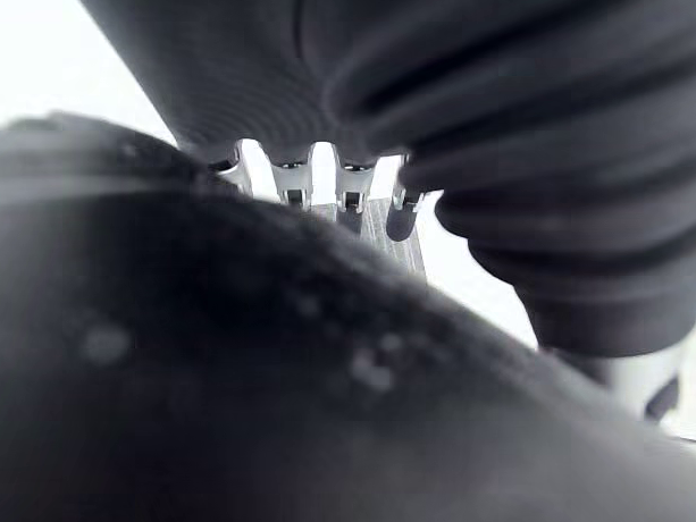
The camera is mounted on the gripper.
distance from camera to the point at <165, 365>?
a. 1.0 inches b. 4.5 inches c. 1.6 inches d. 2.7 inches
c.
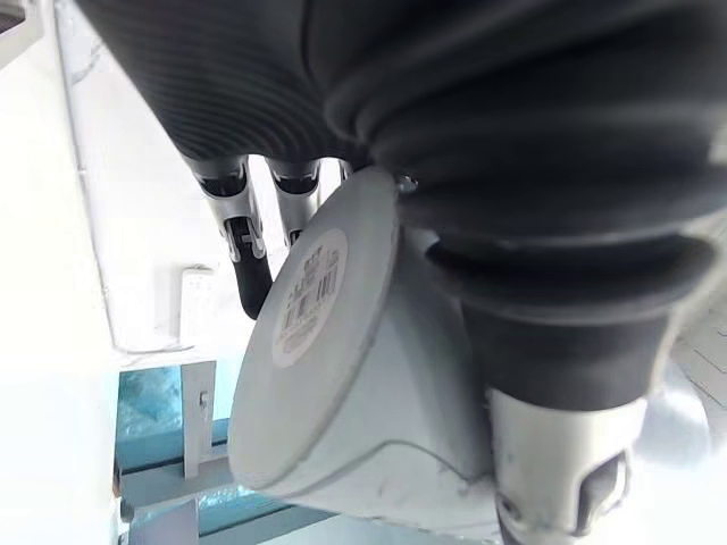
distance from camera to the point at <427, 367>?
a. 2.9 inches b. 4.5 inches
a.
